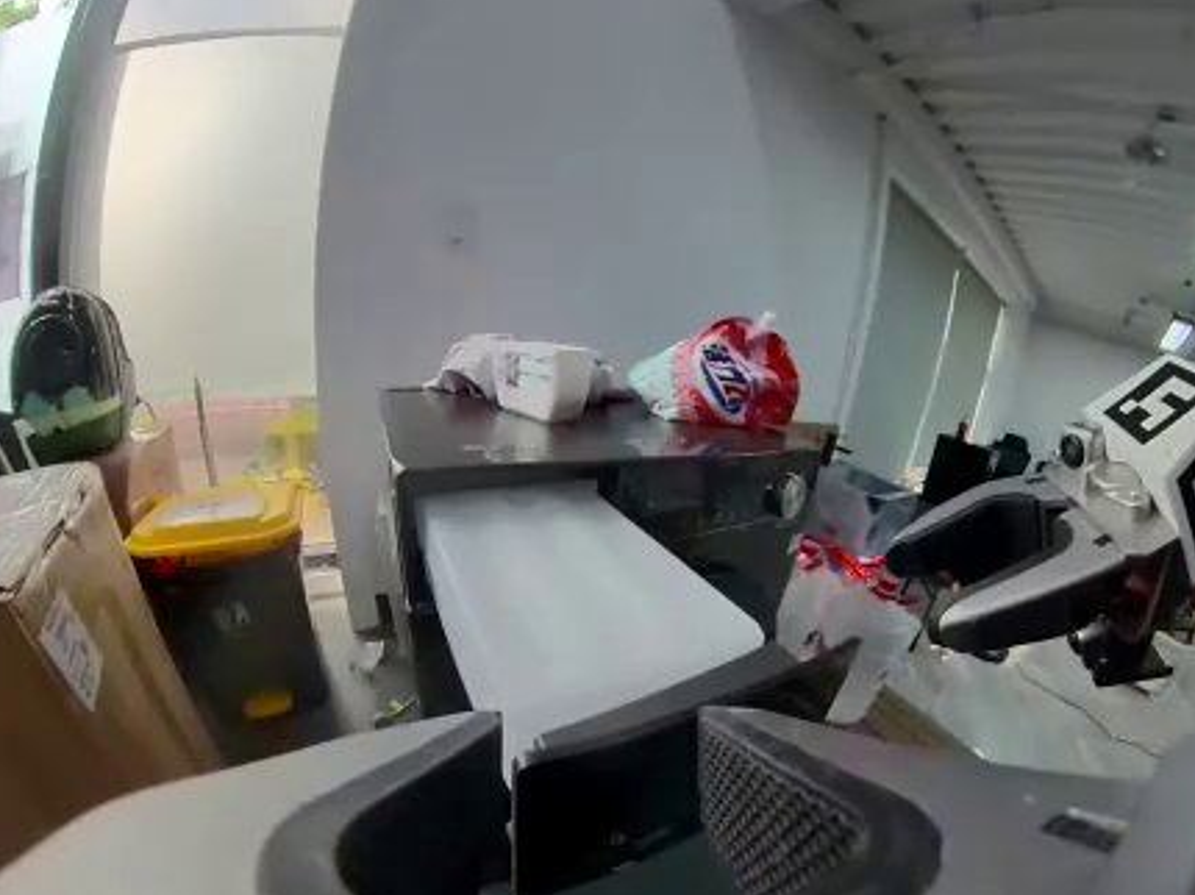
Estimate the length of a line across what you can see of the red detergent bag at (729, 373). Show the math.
Real span ≈ 27.5 cm
Edges: (629, 381), (795, 369)
Span in pixels = √((795 − 629)² + (381 − 369)²) = 166 px
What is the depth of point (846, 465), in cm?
205.0
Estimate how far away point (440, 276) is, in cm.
100.1
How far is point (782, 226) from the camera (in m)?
1.446
